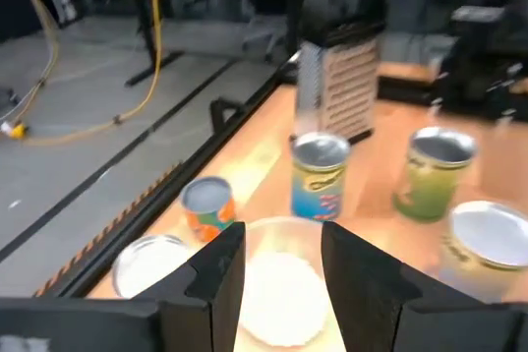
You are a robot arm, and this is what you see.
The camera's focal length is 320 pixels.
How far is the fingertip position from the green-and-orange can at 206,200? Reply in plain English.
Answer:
From the end effector fingertips to the green-and-orange can at 206,200 it is 28.9 cm.
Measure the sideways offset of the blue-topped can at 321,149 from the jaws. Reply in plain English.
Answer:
The lateral move that lines the hand up with the blue-topped can at 321,149 is 6.9 cm right.
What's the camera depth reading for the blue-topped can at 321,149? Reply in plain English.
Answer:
The distance from the camera to the blue-topped can at 321,149 is 37.5 cm.
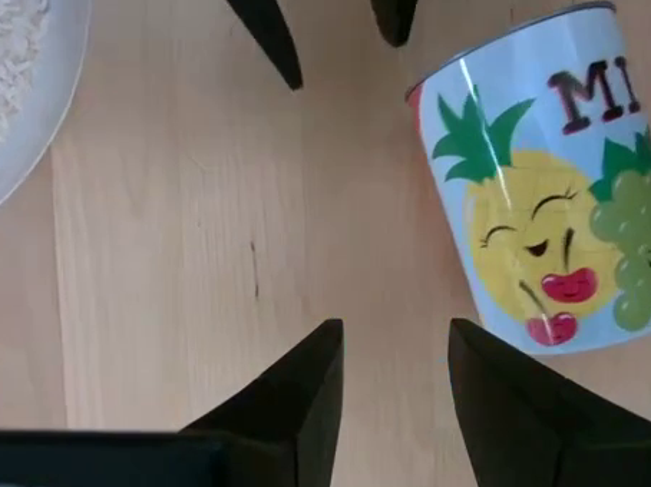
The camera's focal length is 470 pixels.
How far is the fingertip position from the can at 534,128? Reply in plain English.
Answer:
From the end effector fingertips to the can at 534,128 it is 6.9 cm.
